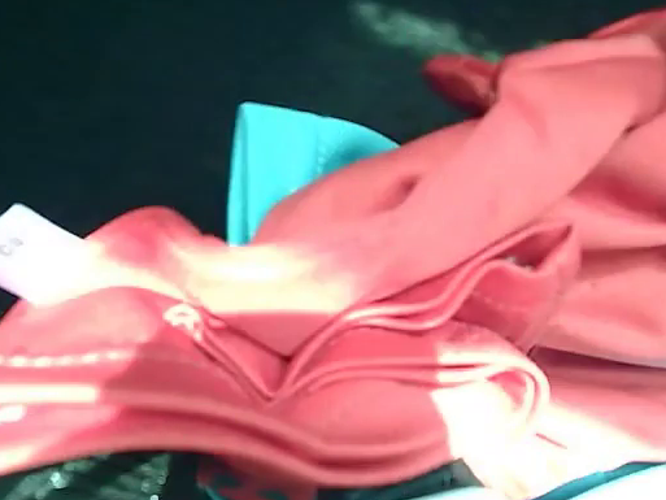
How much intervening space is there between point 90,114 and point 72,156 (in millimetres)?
14

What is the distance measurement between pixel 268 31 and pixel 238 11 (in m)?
0.010

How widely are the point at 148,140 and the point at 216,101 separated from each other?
0.023 meters

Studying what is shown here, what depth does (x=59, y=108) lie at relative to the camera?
17.2cm

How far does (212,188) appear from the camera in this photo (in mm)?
179

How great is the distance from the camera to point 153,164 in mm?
177

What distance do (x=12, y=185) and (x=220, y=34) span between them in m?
0.077

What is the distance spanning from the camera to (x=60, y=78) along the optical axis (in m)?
0.170

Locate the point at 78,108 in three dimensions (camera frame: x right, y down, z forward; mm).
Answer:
(-75, -42, 172)

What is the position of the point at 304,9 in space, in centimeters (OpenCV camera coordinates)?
(-0.8, -7.0, 17.3)

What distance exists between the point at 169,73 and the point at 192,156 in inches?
0.97

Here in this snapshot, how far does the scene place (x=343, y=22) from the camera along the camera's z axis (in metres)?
0.174

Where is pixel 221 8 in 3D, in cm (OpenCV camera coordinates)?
(-3.2, -6.9, 17.0)

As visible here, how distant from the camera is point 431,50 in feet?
0.586

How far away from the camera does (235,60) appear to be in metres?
0.174

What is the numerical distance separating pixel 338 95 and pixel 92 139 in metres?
0.074

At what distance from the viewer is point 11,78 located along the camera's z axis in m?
0.169

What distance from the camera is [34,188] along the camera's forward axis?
0.175 m
